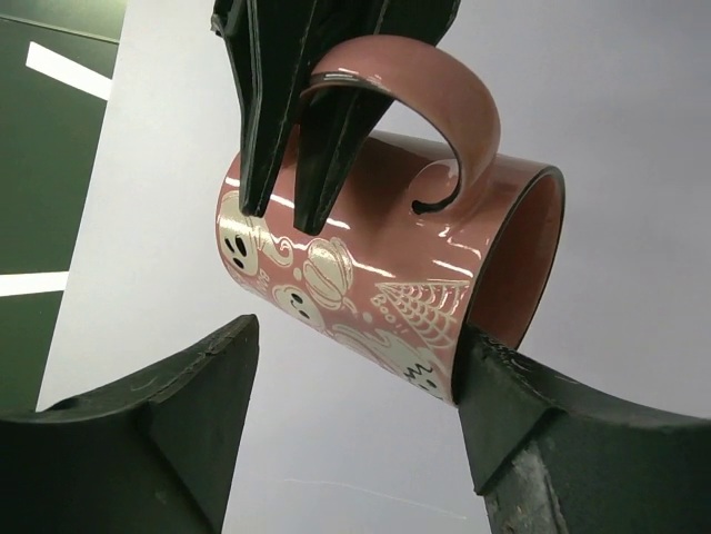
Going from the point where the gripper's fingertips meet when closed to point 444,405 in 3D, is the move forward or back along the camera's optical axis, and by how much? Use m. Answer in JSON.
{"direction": "forward", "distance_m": 0.396}

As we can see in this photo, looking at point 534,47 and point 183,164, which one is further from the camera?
point 183,164

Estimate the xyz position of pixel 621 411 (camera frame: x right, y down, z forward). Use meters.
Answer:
(0.044, 0.023, 0.072)

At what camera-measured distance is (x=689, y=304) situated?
473 millimetres

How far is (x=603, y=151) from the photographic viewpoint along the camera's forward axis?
0.48 metres

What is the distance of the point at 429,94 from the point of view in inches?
3.97

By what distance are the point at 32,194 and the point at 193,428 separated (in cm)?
185.0

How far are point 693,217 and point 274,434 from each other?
1.887 ft

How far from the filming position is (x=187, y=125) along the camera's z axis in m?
0.63

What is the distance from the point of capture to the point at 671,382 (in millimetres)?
482

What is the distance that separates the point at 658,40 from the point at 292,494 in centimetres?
71.1

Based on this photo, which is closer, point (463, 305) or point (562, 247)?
point (463, 305)

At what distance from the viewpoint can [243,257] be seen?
0.16 metres

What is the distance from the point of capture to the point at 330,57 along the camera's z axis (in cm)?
10.7

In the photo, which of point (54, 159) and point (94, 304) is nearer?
point (94, 304)

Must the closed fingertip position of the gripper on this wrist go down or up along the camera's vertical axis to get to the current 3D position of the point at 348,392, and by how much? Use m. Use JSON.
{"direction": "down", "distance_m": 0.140}

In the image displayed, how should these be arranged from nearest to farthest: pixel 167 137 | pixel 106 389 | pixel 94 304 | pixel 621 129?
pixel 106 389
pixel 621 129
pixel 167 137
pixel 94 304

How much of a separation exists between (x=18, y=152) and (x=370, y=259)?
6.227ft

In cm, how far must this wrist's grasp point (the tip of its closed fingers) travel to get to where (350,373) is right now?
43.6

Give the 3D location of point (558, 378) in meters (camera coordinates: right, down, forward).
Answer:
(0.043, 0.023, 0.093)

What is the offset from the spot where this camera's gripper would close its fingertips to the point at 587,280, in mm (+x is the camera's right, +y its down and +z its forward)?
(267, -8, 347)

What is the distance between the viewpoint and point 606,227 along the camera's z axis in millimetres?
487

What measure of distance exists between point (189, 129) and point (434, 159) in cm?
59.1

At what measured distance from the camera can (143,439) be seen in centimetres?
7.1

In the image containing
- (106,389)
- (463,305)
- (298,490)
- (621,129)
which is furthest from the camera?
(298,490)

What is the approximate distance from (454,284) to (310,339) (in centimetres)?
47.8

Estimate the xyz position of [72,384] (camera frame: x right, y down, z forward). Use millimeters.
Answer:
(-473, 188, 713)
